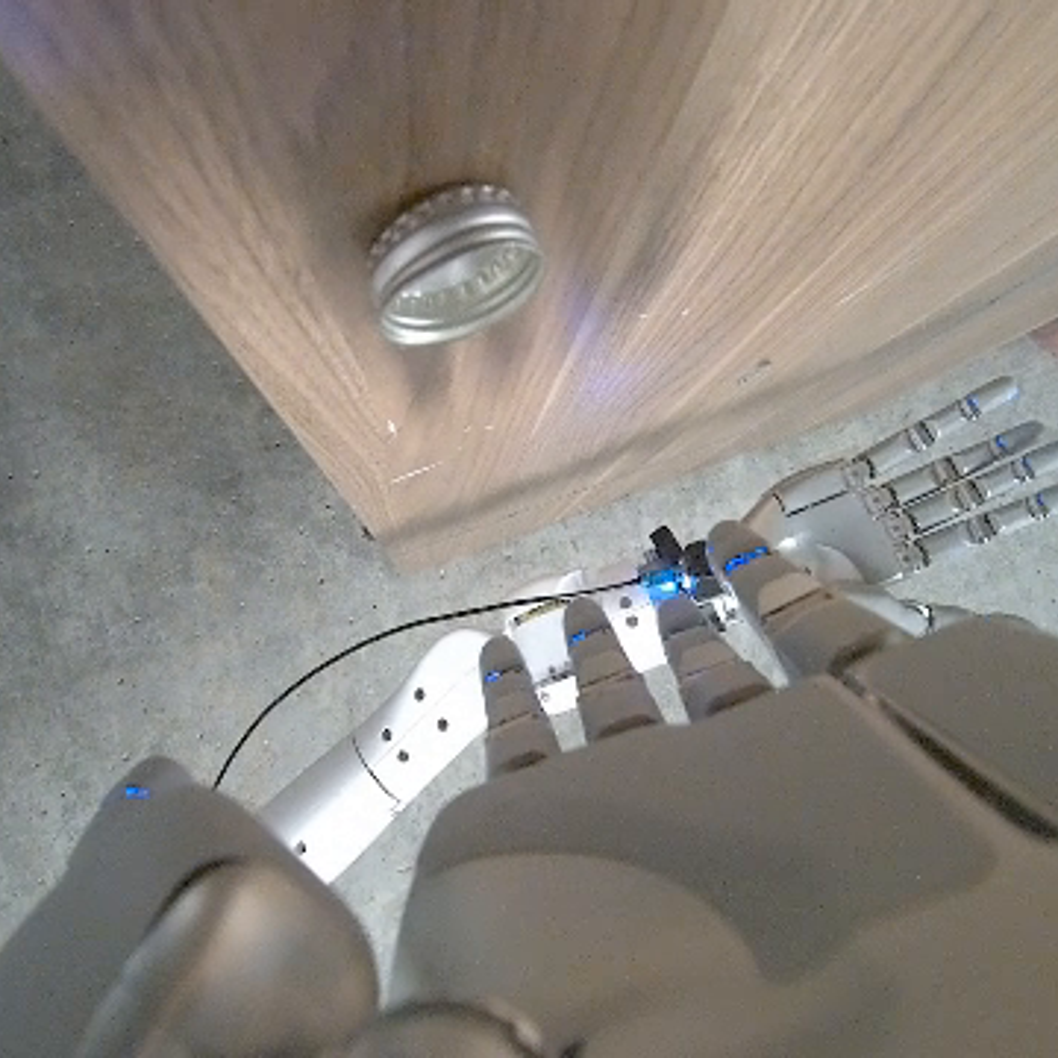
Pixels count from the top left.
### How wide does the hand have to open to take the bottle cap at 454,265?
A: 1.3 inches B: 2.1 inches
A

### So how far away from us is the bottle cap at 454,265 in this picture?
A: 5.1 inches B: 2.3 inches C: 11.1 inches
A

